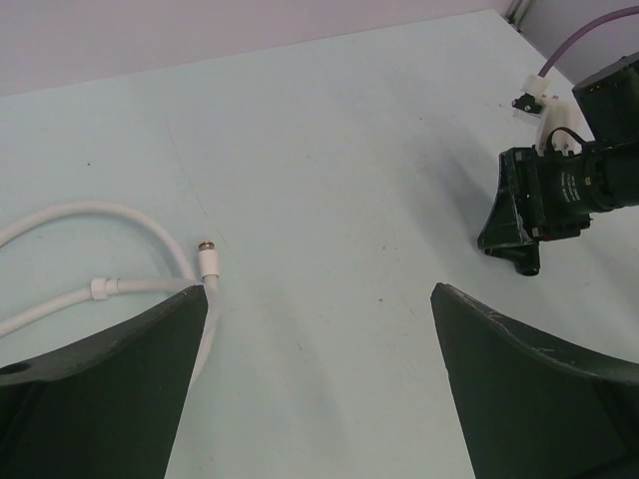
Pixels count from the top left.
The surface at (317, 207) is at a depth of 48.9 cm.
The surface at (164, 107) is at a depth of 54.5 cm.
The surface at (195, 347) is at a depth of 14.4 cm.
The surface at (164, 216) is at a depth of 45.7 cm.
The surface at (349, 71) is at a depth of 63.5 cm.
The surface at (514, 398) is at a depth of 9.1 cm.
